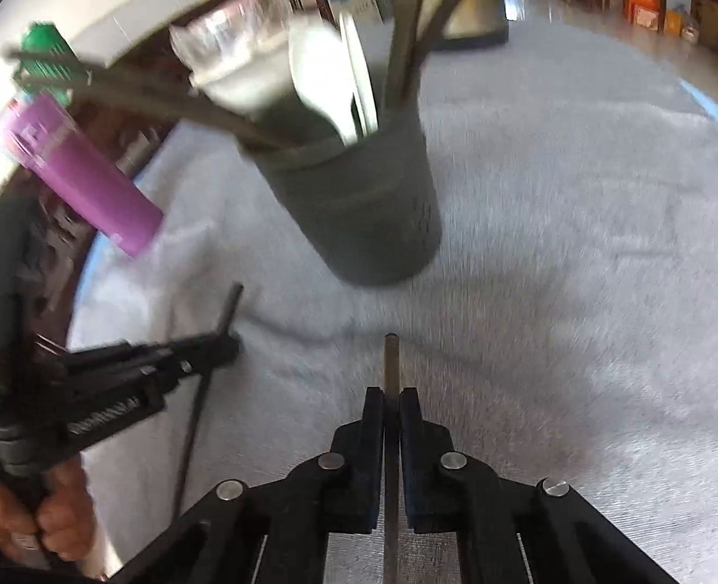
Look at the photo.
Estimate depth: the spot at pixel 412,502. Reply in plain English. That's 6.4cm.
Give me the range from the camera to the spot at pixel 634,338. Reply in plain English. It's 12.7cm away.
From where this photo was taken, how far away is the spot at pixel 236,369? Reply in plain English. 19.5cm or so.
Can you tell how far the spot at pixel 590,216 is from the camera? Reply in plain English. It's roughly 16.8cm from the lens.
